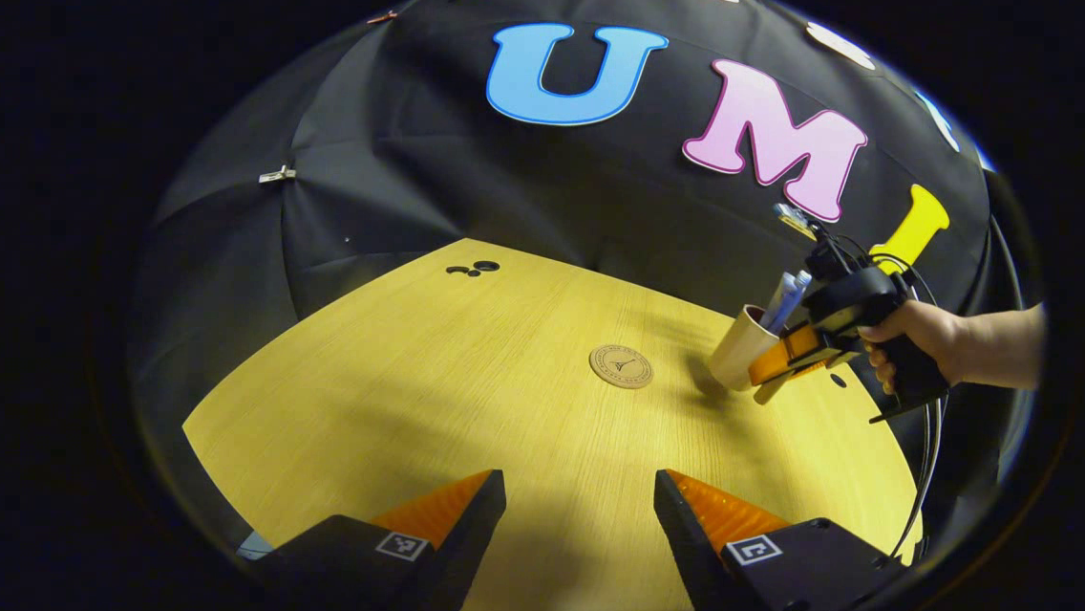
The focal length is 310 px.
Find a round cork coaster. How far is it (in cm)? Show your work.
Location: (621, 366)
Edge pixels: (590, 353), (651, 378)
Apparent size = sqrt((651 - 590)^2 + (378 - 353)^2) = 66 px
True size: about 9.3 cm
Depth = focal length * true size / apparent size = 310 * 9.3 / 66 = 43.7 cm
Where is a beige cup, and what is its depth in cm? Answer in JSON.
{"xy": [749, 340], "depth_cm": 32.7}
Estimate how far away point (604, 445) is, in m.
0.301
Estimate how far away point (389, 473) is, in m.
0.202
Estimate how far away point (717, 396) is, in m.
0.414
